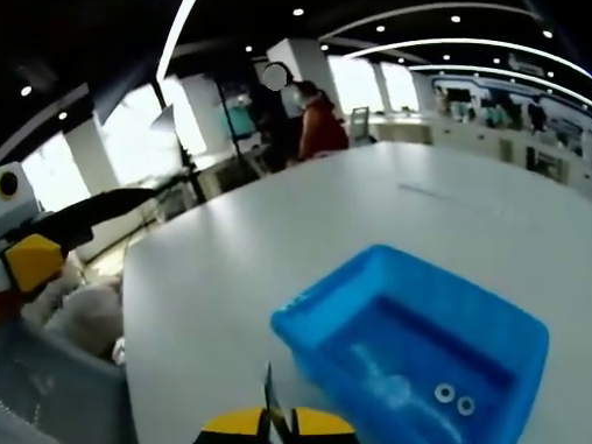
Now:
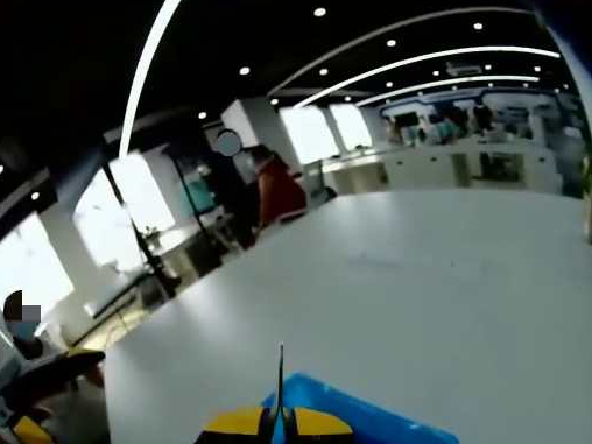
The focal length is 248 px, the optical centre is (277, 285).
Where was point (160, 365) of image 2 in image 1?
[191, 255]
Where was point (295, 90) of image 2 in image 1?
[348, 40]
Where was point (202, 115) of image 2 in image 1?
[248, 49]
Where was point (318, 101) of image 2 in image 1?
[370, 56]
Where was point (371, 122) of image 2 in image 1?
[421, 89]
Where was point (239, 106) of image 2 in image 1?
[287, 45]
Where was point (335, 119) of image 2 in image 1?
[384, 77]
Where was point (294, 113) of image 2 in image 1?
[343, 63]
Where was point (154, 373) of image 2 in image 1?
[183, 262]
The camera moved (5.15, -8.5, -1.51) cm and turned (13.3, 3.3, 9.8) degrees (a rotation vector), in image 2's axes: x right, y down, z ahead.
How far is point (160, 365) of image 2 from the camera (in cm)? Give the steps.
Match in image 1: (191, 255)
Lens distortion: too large to triangulate
Depth by eye ≈ 43.1 cm
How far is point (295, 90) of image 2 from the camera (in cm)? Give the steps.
Match in image 1: (348, 40)
Lens distortion: too large to triangulate
Depth by eye ≈ 340.5 cm
